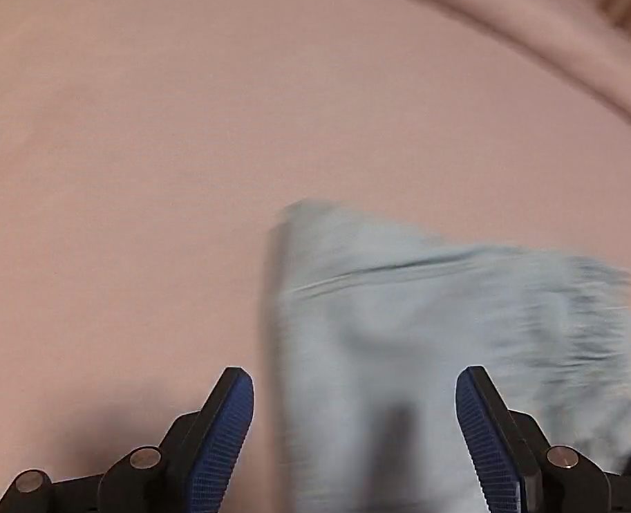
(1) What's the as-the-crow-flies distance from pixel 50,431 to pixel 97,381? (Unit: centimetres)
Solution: 3.2 cm
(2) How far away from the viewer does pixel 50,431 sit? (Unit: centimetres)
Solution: 14.1 cm
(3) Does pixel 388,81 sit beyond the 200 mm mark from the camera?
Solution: yes
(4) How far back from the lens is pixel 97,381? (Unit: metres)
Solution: 0.159 m
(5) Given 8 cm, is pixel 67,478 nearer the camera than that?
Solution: no
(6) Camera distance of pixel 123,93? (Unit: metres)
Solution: 0.256 m
